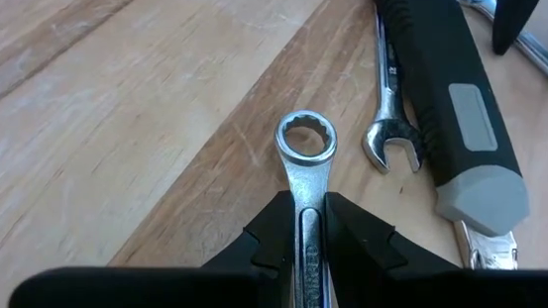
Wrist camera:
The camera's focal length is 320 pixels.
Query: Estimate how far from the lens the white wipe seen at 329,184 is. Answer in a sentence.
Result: I can't tell, because I don't see any white wipe.
